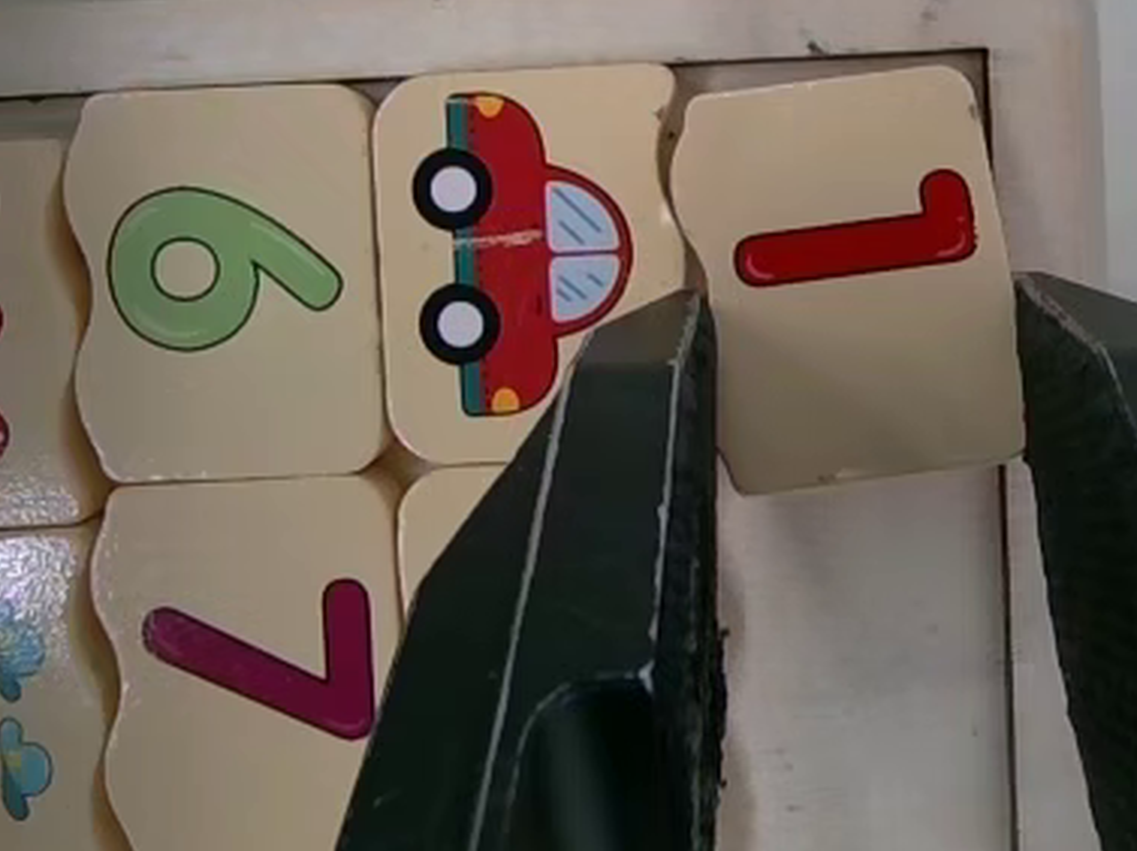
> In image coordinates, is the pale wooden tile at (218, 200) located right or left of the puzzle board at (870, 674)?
Left.
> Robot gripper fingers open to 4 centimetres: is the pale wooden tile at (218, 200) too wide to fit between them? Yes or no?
No.
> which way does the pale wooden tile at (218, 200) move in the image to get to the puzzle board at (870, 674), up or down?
Down.
